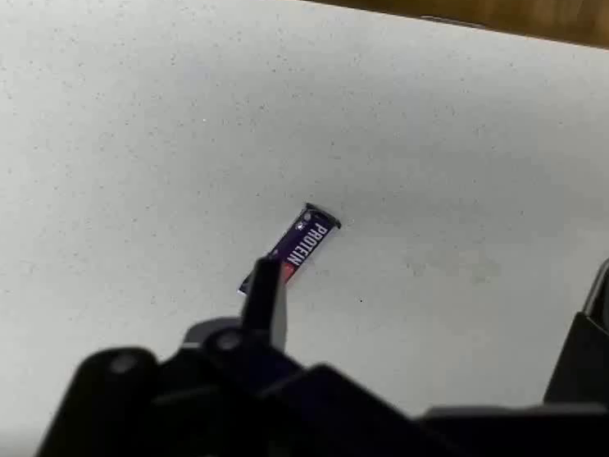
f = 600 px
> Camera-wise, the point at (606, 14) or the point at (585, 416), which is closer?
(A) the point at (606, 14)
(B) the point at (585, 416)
(B)
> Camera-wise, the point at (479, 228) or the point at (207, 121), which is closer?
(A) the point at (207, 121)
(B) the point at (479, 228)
(A)
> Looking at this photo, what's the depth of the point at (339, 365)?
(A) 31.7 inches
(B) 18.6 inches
(A)
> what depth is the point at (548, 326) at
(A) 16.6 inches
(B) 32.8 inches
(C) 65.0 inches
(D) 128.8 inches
(B)
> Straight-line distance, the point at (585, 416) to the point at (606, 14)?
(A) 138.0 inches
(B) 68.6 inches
(B)
